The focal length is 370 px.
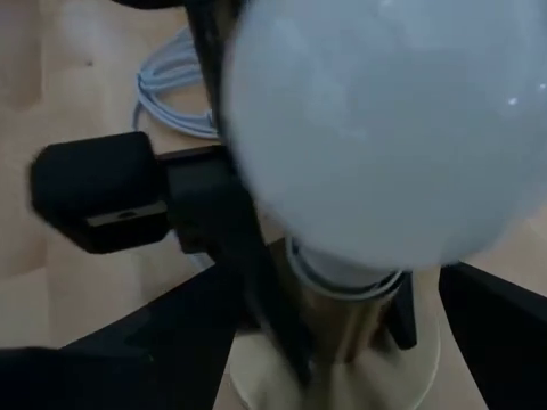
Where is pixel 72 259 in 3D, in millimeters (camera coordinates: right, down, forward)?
(-109, 30, 211)

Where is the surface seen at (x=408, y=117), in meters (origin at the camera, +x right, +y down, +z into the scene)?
(0.022, -0.014, 0.058)

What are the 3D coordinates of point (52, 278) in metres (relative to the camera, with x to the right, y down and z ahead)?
(-0.116, 0.039, 0.204)

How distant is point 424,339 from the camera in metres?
0.170

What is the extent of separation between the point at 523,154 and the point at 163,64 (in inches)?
12.50

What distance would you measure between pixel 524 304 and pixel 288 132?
0.189 feet

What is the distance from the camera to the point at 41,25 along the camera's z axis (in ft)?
1.302

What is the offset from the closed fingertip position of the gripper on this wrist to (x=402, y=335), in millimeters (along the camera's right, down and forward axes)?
(32, 34, 37)

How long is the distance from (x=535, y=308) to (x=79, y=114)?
1.039ft

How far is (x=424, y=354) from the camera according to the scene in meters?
0.166

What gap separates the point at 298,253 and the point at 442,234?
0.052 m

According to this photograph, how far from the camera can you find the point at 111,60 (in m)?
0.348

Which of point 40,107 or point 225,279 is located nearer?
point 225,279

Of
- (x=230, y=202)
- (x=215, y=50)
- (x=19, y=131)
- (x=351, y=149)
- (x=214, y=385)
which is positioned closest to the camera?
(x=351, y=149)

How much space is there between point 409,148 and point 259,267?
0.088 meters

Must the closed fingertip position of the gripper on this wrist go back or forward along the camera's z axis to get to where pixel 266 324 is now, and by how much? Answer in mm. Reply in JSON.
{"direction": "forward", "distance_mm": 31}

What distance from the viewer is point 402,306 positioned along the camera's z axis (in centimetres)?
14.3

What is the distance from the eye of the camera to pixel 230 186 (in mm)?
136

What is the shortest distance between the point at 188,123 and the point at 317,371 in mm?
193

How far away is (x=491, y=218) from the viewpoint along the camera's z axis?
63mm

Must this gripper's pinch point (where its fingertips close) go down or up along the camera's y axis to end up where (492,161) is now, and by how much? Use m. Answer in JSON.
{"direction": "up", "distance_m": 0.026}

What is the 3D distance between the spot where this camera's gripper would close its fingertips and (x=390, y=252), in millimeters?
40

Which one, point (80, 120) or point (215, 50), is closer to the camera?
point (215, 50)

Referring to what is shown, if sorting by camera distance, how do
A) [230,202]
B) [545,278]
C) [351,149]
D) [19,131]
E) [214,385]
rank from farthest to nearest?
[19,131] > [545,278] > [230,202] > [214,385] > [351,149]

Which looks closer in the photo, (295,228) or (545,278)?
(295,228)

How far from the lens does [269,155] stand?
6.6cm

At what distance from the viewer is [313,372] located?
0.533 feet
